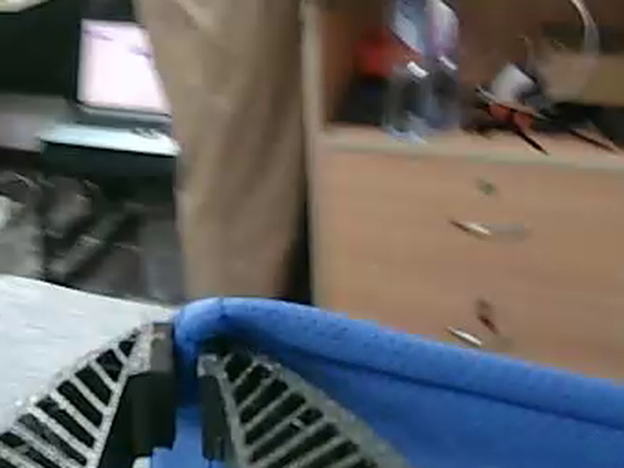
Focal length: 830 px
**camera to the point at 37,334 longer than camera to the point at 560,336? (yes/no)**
No

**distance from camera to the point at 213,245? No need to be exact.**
About 142 cm

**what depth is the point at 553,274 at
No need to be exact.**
About 120 cm

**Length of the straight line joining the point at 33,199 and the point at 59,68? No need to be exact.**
About 42 cm

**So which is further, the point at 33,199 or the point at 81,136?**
The point at 33,199

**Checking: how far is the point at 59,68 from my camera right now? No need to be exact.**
About 207 cm

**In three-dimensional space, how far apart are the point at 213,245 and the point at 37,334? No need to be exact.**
About 80 cm

